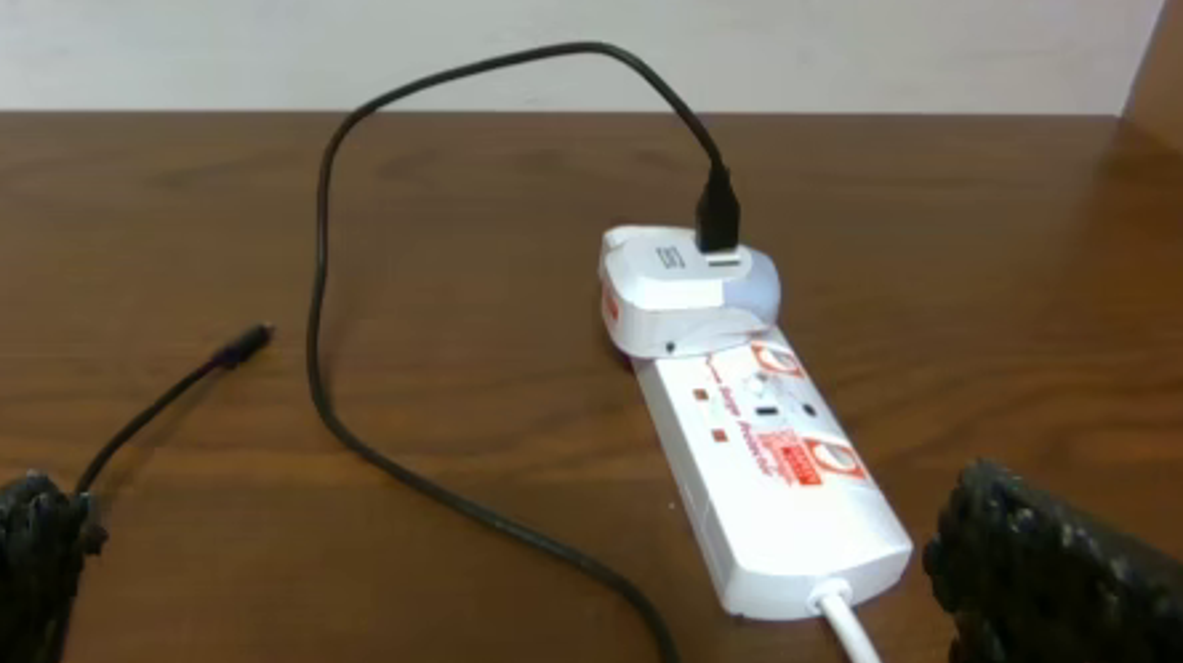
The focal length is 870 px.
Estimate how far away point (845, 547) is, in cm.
26.6
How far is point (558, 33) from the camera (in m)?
0.584
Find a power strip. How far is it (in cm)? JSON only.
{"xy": [795, 523], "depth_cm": 27.4}
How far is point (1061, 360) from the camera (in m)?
0.382
